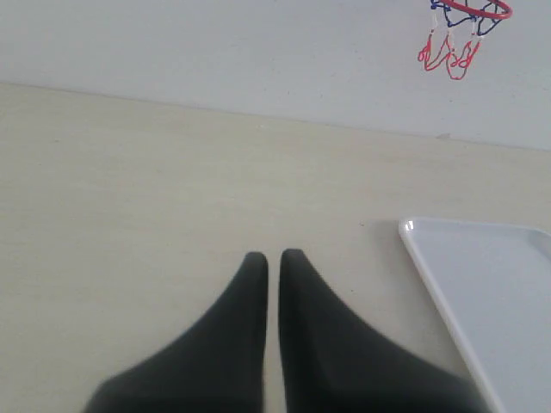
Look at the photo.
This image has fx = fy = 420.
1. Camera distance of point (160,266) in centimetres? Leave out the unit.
37.6
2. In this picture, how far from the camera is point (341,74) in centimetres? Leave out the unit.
65.5
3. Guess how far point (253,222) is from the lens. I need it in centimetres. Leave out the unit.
44.7
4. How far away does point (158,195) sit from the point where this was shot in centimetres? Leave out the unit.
46.1
